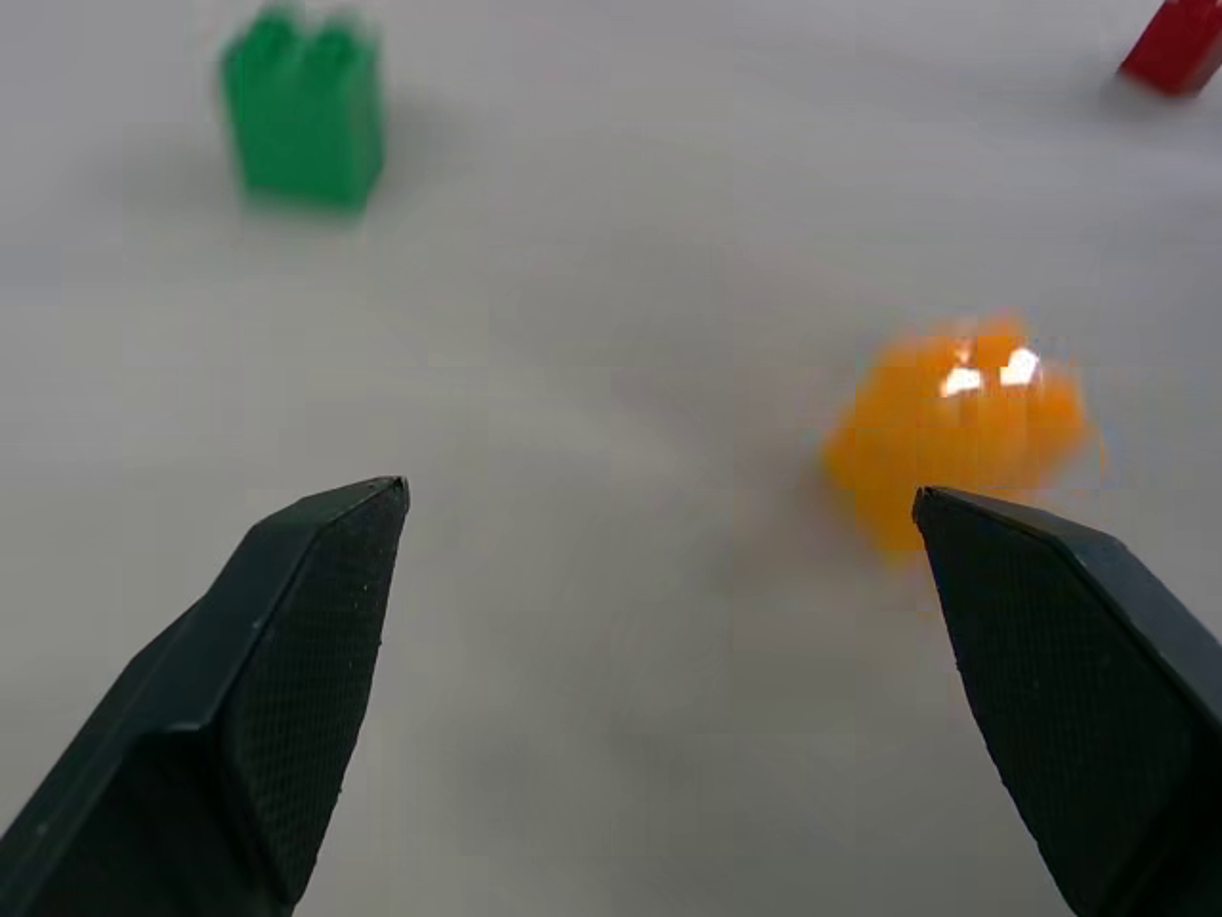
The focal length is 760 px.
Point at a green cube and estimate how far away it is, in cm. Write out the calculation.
Position in the image: (302, 90)
Opposite edges: (228, 108), (380, 108)
Size in pixels = 380 - 228 = 152 px
Real size ~ 4.0 cm
Distance from the camera = focal length * real size / size in pixels = 760 * 4.0 / 152 = 20.0 cm
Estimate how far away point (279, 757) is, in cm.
6.3
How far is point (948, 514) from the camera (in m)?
0.094
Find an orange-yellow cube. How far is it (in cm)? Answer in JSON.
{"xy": [961, 409], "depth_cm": 14.1}
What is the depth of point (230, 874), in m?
0.061
